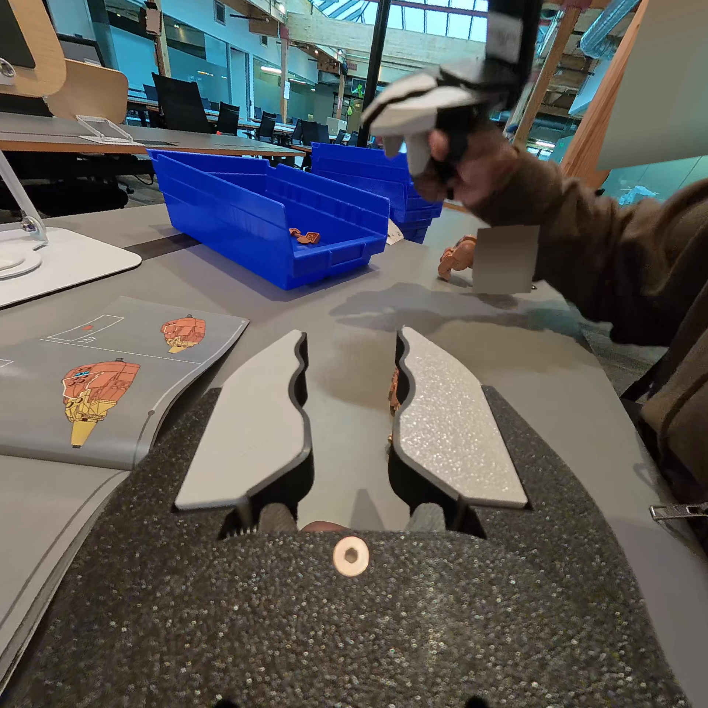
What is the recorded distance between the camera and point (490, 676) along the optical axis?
0.126ft

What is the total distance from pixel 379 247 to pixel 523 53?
0.25m

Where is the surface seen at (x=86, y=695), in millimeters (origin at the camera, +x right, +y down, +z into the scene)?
(-33, 43, 37)

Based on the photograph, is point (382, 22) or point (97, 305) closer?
point (97, 305)

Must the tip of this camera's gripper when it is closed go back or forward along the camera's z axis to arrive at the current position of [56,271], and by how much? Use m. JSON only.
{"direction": "forward", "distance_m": 0.165}

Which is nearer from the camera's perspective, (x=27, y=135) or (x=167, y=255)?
(x=167, y=255)

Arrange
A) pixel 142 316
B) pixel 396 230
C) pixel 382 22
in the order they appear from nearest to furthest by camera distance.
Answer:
pixel 142 316, pixel 396 230, pixel 382 22

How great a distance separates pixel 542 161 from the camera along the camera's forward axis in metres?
0.32

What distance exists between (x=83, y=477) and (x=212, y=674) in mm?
150

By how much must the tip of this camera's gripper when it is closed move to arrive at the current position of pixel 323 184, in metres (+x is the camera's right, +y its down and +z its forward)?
(-0.051, -0.279, 0.361)

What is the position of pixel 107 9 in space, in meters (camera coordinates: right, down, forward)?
(-3.973, -5.562, 4.794)

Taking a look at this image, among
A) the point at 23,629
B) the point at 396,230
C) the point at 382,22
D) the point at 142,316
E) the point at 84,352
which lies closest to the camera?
the point at 23,629

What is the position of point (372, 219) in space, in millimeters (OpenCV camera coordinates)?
(30, -213, 472)

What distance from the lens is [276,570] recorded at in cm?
4.8

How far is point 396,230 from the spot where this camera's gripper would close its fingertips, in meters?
0.59

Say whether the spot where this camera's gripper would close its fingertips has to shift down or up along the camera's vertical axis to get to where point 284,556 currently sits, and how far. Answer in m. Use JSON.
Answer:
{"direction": "down", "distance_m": 0.043}

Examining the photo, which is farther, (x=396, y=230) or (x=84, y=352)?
(x=396, y=230)

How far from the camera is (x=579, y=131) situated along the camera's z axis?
1365 mm

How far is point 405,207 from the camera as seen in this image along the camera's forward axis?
65.4cm

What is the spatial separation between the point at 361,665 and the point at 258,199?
1.192ft

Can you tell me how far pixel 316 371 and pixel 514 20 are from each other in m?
0.34

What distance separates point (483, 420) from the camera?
0.08 m

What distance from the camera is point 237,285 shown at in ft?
1.19

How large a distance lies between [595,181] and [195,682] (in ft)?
6.30

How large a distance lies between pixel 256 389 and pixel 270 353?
2.0 centimetres

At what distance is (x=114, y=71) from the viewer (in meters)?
1.38

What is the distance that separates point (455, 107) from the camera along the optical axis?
0.823ft
